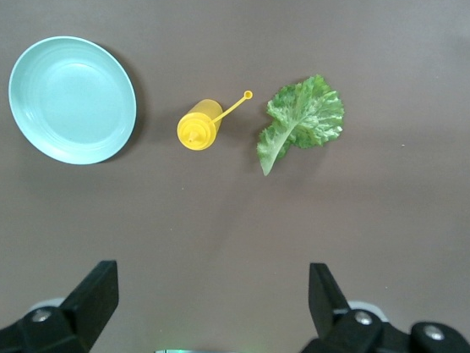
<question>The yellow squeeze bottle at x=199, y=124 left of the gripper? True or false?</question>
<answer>true</answer>
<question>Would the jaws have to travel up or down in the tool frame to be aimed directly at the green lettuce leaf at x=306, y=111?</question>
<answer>up</answer>
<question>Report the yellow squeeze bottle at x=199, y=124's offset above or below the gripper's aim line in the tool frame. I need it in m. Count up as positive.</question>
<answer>0.064</answer>
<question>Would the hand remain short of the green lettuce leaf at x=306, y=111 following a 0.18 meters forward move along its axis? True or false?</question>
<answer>true</answer>
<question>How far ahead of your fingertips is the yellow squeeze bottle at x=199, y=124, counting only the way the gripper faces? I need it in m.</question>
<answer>0.233</answer>
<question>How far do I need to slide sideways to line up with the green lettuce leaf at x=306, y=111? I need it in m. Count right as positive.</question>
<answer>0.122</answer>
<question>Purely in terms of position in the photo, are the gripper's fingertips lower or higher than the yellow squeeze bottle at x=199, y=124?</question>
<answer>lower</answer>
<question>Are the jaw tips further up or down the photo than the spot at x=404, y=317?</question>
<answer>up</answer>
